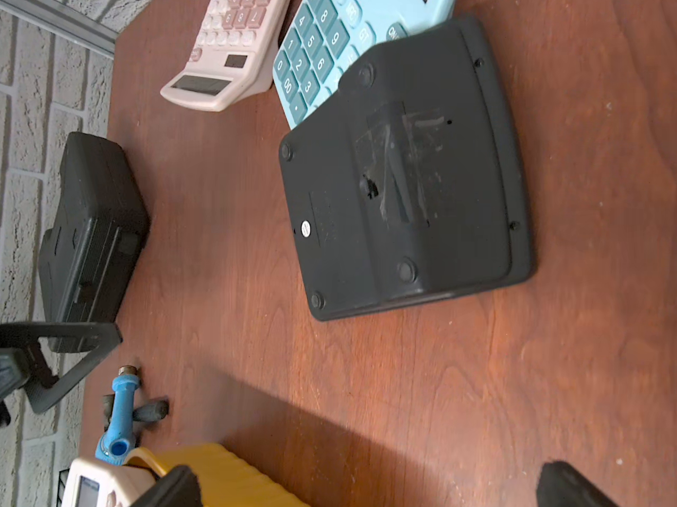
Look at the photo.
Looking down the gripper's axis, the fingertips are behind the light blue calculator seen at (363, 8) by 18.3 cm.
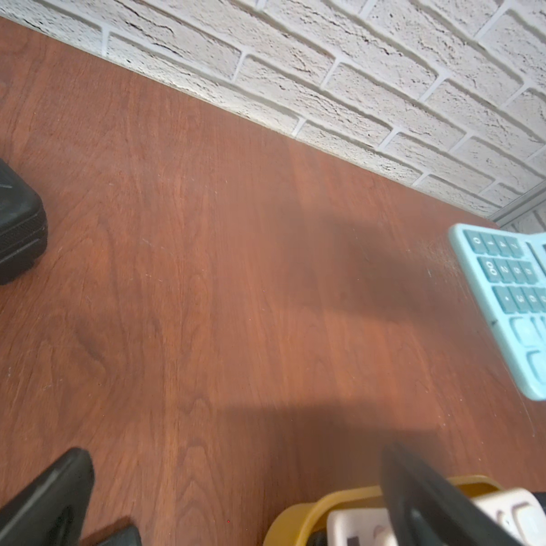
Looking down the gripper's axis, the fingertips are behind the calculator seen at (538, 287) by 12.8 cm.
